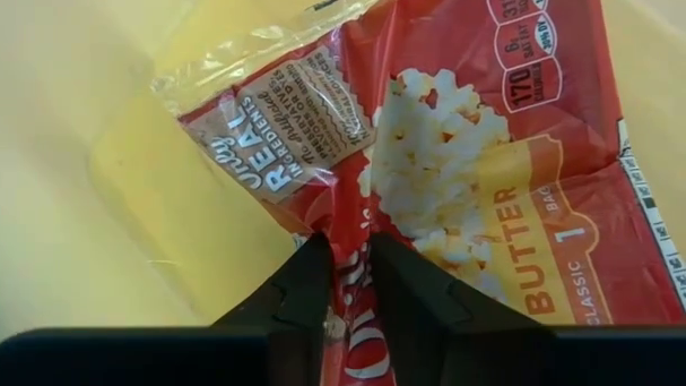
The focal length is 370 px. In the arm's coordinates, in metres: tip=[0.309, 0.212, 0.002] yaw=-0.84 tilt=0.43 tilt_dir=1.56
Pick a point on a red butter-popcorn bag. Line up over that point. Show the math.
Red butter-popcorn bag: pixel (471, 181)
Where the gripper would land: (357, 252)
Error right in the image ≈ 0.031 m
Error up in the image ≈ 0.021 m
Image right, in the arm's axes = (cos(yaw), sin(yaw)) = (cos(-0.84), sin(-0.84)) = (0.667, -0.745)
Image up, in the arm's axes = (-sin(yaw), cos(yaw)) = (0.745, 0.667)
Move = error right * image right + error up * image up = 0.031 * (0.667, -0.745) + 0.021 * (0.745, 0.667) = (0.036, -0.009) m
New position = tip + move = (0.309, 0.212) + (0.036, -0.009) = (0.345, 0.203) m
Length of the move = sqrt(0.036^2 + (-0.009)^2) = 0.037 m
Lined up already (within 0.02 m)? 0.037 >= 0.02, so no
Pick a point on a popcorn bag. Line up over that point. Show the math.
Popcorn bag: pixel (353, 240)
Where the gripper would land: (357, 252)
Error right in the image ≈ 0.003 m
Error up in the image ≈ 0.007 m
Image right, in the arm's axes = (cos(yaw), sin(yaw)) = (cos(-0.84), sin(-0.84)) = (0.667, -0.745)
Image up, in the arm's axes = (-sin(yaw), cos(yaw)) = (0.745, 0.667)
Move = error right * image right + error up * image up = 0.003 * (0.667, -0.745) + 0.007 * (0.745, 0.667) = (0.007, 0.002) m
New position = tip + move = (0.309, 0.212) + (0.007, 0.002) = (0.316, 0.214) m
Length of the move = sqrt(0.007^2 + 0.002^2) = 0.007 m
Lined up already (within 0.02 m)? 0.007 < 0.02, so yes
